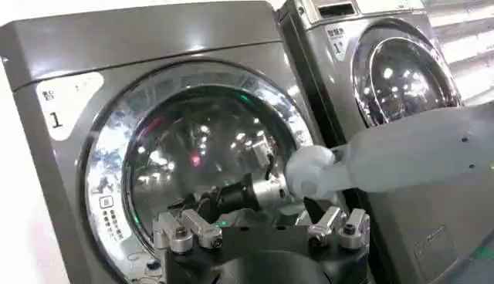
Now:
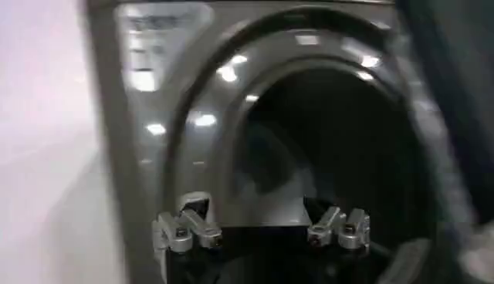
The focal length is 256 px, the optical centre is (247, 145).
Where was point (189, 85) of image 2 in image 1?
[83, 133]
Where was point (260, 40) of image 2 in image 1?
[130, 97]
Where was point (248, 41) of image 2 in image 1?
[122, 98]
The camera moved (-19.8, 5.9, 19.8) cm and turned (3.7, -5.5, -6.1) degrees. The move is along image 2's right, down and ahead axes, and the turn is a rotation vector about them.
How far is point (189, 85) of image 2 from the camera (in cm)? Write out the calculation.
Match in image 1: (83, 133)
Lens distortion: small
Corrected for the turn = (83, 133) rotated by (-3.7, 5.5, 6.1) degrees = (117, 135)
Disparity in x = 117 - 189 = -72 px
Pixels from centre = 117 - 247 = -130 px
Depth = (focal length * move right - pixels from centre * move ahead) / disparity = (256 * (-19.8) - (-130) * 19.8) / (-72) = (-5068.8 - (-2574)) / (-72) = -2494.8 / (-72) = 34.7 cm
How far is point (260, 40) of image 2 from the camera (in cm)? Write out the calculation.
Match in image 1: (130, 97)
Lens distortion: small
Corrected for the turn = (130, 97) rotated by (-3.7, 5.5, 6.1) degrees = (164, 105)
Disparity in x = 164 - 260 = -96 px
Pixels from centre = 164 - 247 = -83 px
Depth = (focal length * move right - pixels from centre * move ahead) / disparity = (256 * (-19.8) - (-83) * 19.8) / (-96) = (-5068.8 - (-1643.4)) / (-96) = -3425.4 / (-96) = 35.7 cm
